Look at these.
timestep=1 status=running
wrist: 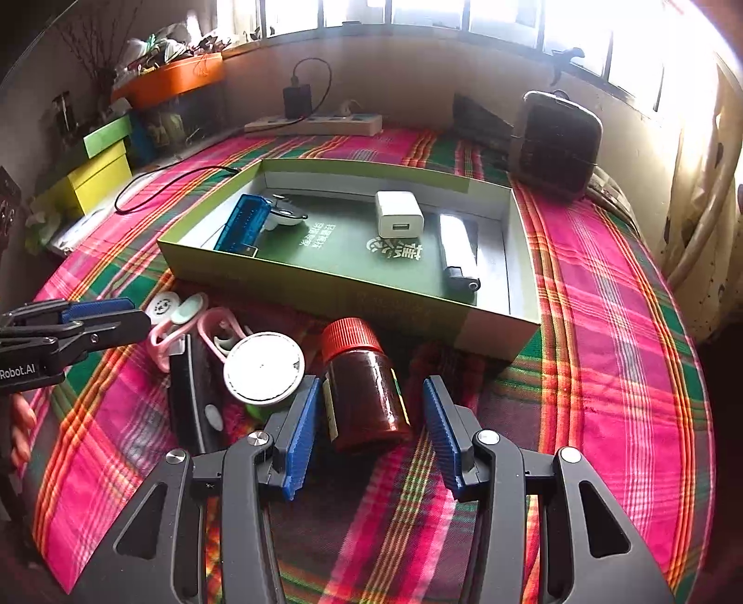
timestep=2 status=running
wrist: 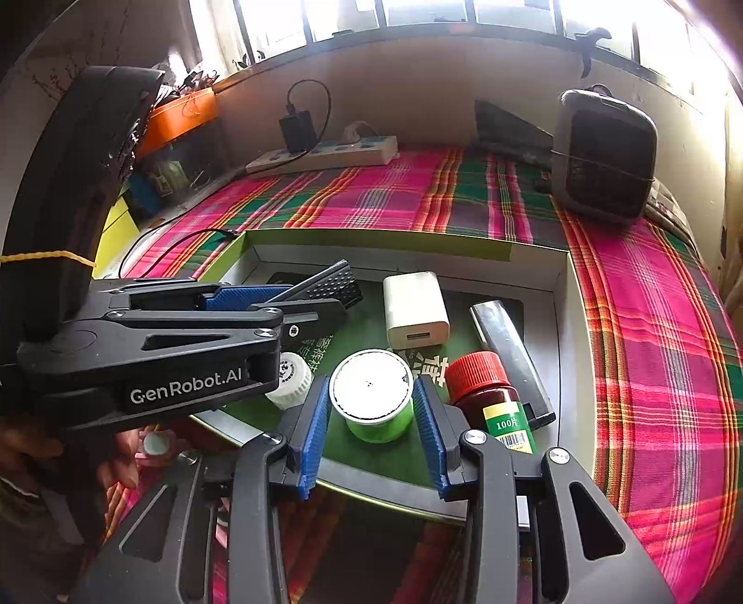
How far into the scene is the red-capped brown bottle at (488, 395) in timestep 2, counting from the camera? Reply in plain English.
The red-capped brown bottle at (488, 395) in timestep 2 sits 102 millimeters from the camera.

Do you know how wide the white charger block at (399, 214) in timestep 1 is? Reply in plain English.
Width-wise, the white charger block at (399, 214) in timestep 1 comes in at 33 millimeters.

